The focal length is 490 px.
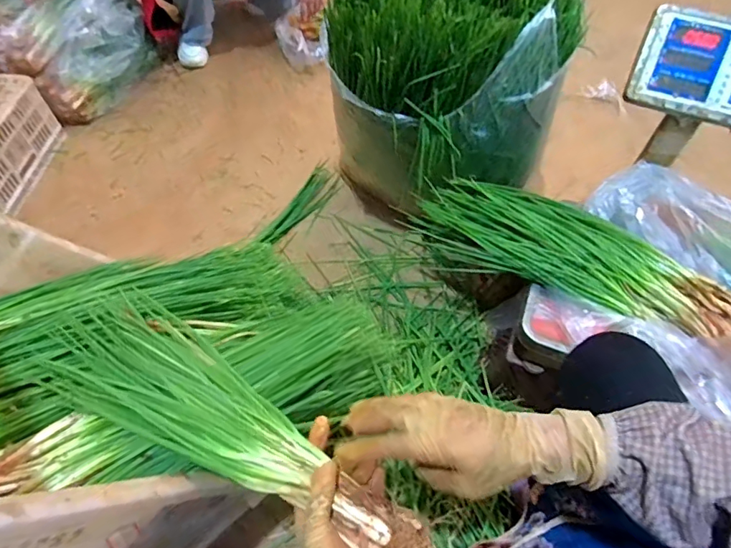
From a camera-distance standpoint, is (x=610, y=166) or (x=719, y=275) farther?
(x=610, y=166)

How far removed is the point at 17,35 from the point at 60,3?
0.172 meters

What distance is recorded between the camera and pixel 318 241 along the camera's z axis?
3.829 feet

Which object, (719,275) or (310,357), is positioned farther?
(719,275)

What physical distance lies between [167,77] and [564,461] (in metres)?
1.639

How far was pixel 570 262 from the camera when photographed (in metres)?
0.799

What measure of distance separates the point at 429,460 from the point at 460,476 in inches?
1.10

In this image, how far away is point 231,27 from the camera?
1.796 metres

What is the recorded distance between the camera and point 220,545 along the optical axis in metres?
0.821

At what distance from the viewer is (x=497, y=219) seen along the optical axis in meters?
0.856

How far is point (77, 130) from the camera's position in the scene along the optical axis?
1401 millimetres

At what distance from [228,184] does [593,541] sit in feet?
3.666

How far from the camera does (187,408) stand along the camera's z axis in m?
0.520

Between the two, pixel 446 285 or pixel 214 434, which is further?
pixel 446 285

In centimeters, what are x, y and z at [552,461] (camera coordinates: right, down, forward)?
(14.5, 14.6, 37.9)

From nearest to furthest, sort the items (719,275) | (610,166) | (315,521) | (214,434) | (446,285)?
(315,521) → (214,434) → (719,275) → (446,285) → (610,166)

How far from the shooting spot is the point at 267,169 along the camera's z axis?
4.339 feet

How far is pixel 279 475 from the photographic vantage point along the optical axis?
1.496ft

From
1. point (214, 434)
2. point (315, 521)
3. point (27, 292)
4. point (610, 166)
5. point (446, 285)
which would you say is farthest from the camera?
point (610, 166)

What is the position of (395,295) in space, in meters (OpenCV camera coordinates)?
(0.066, 0.047, 1.079)

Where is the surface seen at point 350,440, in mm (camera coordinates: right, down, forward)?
(-13, 145, 427)

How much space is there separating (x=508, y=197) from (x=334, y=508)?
642mm

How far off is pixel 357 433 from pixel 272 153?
3.515 feet
